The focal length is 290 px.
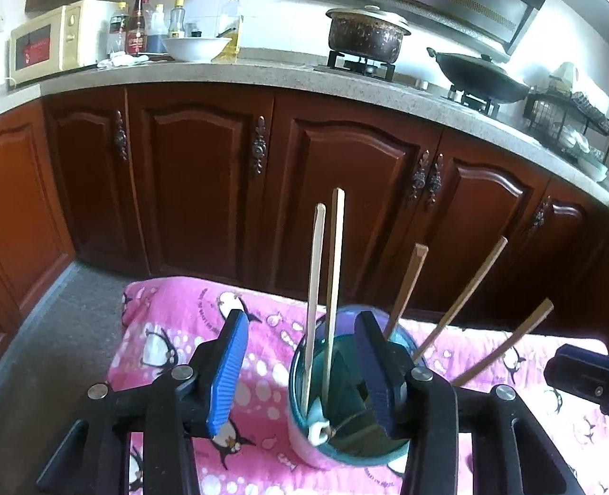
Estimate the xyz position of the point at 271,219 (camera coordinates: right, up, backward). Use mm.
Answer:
(-88, 77, -787)

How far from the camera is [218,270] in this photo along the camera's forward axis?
91.6 centimetres

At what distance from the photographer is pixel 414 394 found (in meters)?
0.071

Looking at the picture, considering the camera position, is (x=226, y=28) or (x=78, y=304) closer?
(x=226, y=28)

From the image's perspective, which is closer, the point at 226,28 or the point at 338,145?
the point at 338,145

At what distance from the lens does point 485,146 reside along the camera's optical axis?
1.957 ft

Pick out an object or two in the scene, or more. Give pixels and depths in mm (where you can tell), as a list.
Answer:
- worn lidded pot (368, 34): 612 mm
- cream box (50, 43)
- speckled stone worktop (256, 69): 539 mm
- black wok (477, 72): 644 mm

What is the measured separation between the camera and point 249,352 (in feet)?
1.006

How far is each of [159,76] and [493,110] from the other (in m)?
1.025

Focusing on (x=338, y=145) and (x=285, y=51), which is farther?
(x=285, y=51)

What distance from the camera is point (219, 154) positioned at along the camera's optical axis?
68.3 cm

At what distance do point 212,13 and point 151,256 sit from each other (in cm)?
90.4

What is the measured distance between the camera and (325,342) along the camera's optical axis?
222 millimetres

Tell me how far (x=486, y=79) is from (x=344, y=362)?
0.886 meters

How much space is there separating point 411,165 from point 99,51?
1166 millimetres

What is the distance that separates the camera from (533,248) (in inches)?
29.61

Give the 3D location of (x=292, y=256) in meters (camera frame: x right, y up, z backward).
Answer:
(-0.036, -0.028, -0.860)

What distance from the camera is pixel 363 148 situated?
651 millimetres
